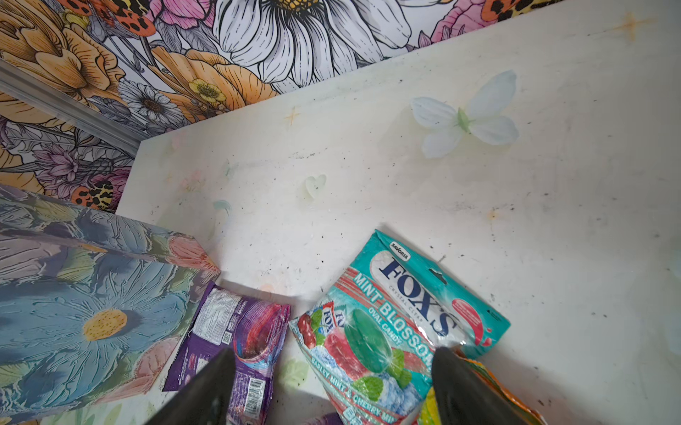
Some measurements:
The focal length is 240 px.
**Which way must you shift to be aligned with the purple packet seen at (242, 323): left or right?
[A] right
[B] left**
B

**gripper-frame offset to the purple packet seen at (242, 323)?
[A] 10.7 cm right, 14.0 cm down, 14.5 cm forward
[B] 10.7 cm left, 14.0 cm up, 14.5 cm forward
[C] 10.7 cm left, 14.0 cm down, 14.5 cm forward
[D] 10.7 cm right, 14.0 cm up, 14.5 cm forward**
C

